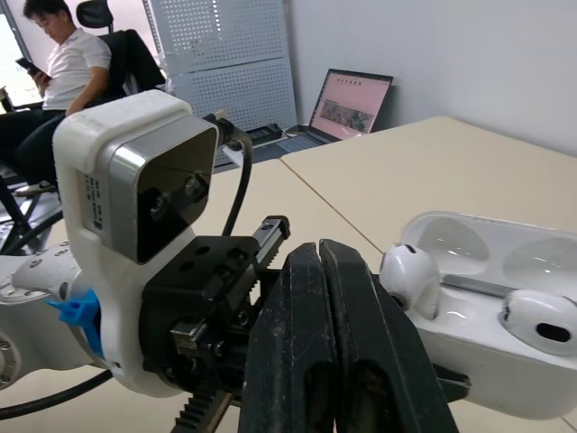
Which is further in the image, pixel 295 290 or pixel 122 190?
pixel 122 190

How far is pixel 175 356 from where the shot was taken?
0.125 m

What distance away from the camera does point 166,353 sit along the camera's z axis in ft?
0.405

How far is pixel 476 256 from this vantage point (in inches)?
4.09

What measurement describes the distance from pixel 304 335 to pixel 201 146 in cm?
8.6

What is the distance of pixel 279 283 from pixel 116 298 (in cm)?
7.5

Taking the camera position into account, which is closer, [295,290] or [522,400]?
[295,290]

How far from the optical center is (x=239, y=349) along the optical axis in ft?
0.395

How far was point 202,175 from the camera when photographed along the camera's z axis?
0.137m

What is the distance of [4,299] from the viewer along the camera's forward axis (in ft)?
0.546

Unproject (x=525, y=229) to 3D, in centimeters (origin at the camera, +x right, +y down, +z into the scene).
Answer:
(7.2, 0.3, 10.6)

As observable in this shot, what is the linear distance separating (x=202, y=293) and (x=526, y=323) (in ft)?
0.308

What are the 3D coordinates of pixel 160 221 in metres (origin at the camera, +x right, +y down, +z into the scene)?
(-0.045, 0.001, 0.121)

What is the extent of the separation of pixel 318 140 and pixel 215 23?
1.830ft

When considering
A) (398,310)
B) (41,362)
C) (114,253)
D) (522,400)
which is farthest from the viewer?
(41,362)

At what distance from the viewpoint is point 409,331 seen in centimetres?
6.5

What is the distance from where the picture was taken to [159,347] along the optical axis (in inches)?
4.89
